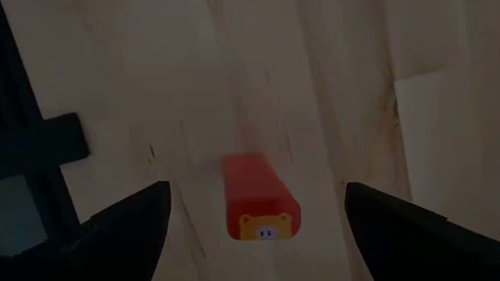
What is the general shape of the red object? A rectangular block
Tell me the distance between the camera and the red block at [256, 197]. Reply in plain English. Seen from the camera, the red block at [256, 197] lies at a depth of 10.5 cm.
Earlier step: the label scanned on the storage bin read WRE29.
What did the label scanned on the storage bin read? WRE29
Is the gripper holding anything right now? No, the gripper's jaws are open and not holding anything.
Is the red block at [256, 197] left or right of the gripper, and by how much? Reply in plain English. Laterally, the red block at [256, 197] lies away from the gripper tips by 0.2 cm to the left.
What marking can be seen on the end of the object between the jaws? It has a yellow-orange cartoon animal face on it.
